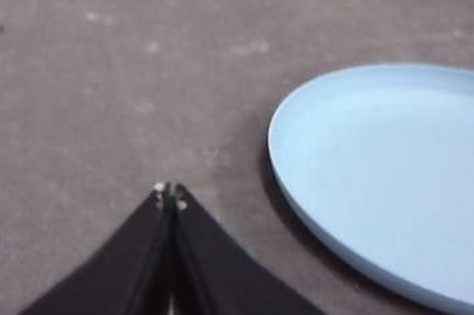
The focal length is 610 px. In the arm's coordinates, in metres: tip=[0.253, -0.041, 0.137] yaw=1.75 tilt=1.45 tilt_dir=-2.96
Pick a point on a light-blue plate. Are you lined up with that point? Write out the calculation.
Light-blue plate: pixel (442, 178)
Spot straight below the gripper: below the image
Gap right in the image ≈ 0.148 m
Gap up in the image ≈ 0.164 m
Image right, in the arm's axes = (cos(yaw), sin(yaw)) = (cos(1.75), sin(1.75)) = (-0.178, 0.984)
Image up, in the arm's axes = (-sin(yaw), cos(yaw)) = (-0.984, -0.178)
Move = gap right × image right + gap up × image up = 0.148 × (-0.178, 0.984) + 0.164 × (-0.984, -0.178) = (-0.188, 0.116) m
Target = tip + move = (0.253, -0.041) + (-0.188, 0.116) = (0.065, 0.075) m
Distance to move = √((-0.188)² + 0.116²) = 0.221 m
Lined up (within 0.02 m)? 0.221 ≥ 0.02, so no
